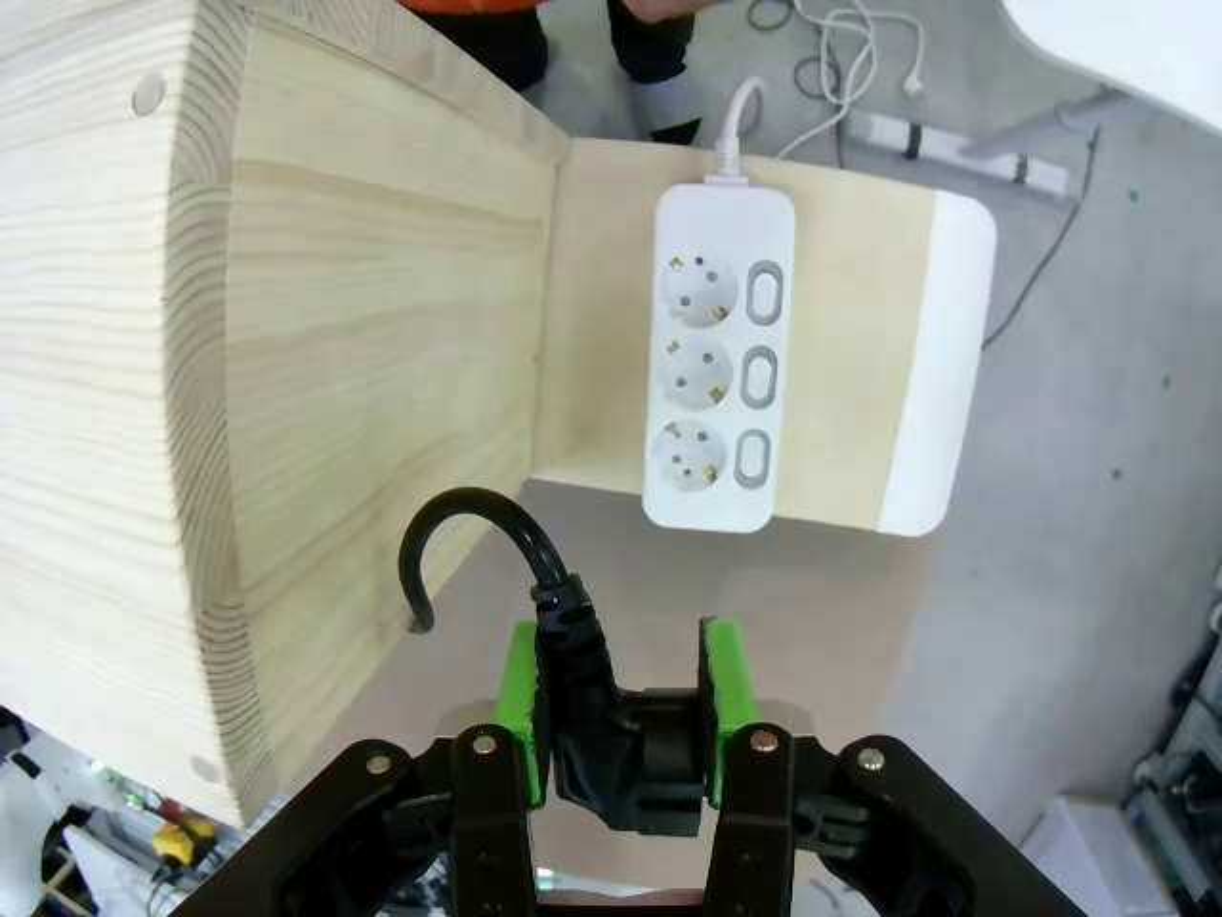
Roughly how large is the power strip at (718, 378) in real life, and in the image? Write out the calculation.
Real size ≈ 17.7 cm
Opposite edges: (712, 531), (727, 183)
Apparent size = √((727 - 712)² + (531 - 183)²) = 348 px
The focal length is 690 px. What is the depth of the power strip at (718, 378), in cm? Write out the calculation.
Distance from the camera = focal length × real size / apparent size = 690 × 17.7 / 348 = 35.1 cm
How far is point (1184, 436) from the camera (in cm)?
121.1
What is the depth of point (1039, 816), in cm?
153.0
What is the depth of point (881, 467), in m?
0.38
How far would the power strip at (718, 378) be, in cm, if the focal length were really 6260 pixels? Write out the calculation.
Distance from the camera = focal length × real size / apparent size = 6260 × 17.7 / 348 = 318.4 cm
